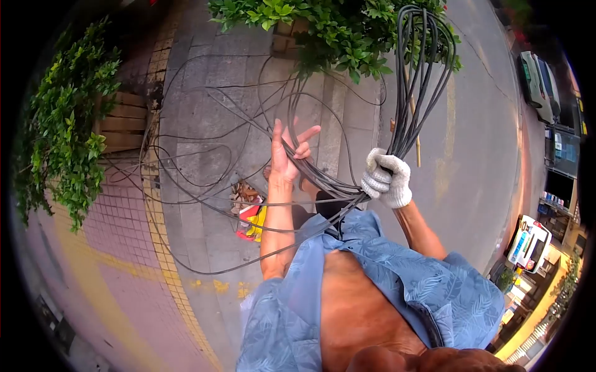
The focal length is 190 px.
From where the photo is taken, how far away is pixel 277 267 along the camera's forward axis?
403 mm

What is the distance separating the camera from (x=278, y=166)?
18.37 inches

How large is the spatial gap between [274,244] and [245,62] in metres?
1.339

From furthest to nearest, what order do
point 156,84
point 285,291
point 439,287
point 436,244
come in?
point 156,84
point 436,244
point 285,291
point 439,287

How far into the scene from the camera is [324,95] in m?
1.356

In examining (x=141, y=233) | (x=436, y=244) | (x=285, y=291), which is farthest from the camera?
(x=141, y=233)

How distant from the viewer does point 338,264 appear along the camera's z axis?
361 millimetres

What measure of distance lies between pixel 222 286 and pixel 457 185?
3015 millimetres

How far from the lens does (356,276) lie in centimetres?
28.3

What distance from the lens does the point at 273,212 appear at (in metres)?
0.458

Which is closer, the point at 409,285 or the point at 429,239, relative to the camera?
the point at 409,285

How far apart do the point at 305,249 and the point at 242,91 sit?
47.48 inches

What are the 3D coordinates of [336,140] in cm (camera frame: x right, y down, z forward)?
(27.8, -36.3, 149.6)

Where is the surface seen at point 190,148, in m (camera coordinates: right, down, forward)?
(-0.843, -0.282, 1.242)

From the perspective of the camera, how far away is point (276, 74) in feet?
4.140

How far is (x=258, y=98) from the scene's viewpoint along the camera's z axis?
3.927 ft

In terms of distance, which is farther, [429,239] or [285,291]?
[429,239]

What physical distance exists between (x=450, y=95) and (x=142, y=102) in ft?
10.432

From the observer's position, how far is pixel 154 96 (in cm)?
108.1

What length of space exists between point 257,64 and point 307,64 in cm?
82.2

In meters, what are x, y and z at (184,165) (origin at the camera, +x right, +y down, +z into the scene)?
(-0.910, -0.157, 1.270)

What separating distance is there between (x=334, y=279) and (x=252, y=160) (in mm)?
1184

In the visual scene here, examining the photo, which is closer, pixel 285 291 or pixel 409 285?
pixel 409 285
